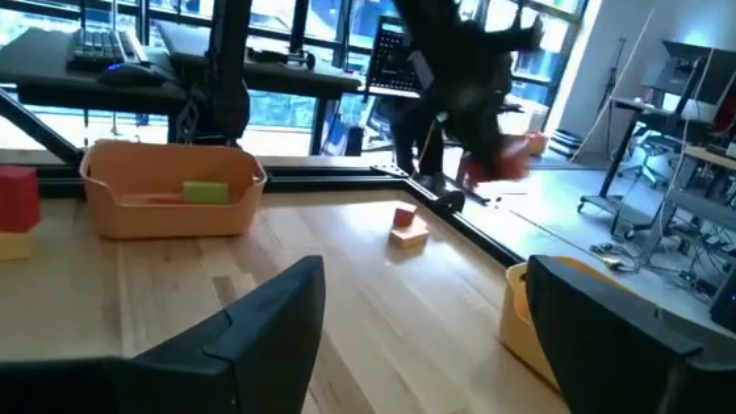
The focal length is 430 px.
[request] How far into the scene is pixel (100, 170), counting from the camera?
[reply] 22.3 inches
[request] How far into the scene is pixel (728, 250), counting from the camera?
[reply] 109.4 inches
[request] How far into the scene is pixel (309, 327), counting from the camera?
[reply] 3.7 inches
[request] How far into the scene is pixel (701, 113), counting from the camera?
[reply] 114.6 inches
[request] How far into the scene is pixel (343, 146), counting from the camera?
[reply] 113.6 inches
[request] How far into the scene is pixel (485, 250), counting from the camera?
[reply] 26.8 inches
